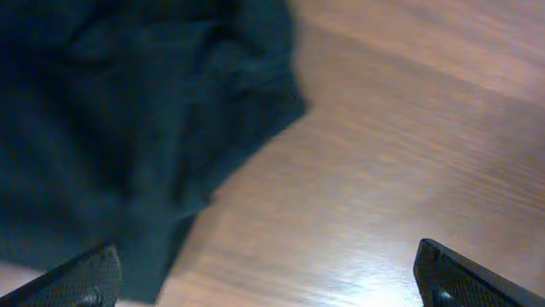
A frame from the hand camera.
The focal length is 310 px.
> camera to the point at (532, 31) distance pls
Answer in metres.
0.300 metres or so.
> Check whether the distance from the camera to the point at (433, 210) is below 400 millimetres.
yes
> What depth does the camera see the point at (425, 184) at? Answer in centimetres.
Somewhere near 30.8 centimetres.
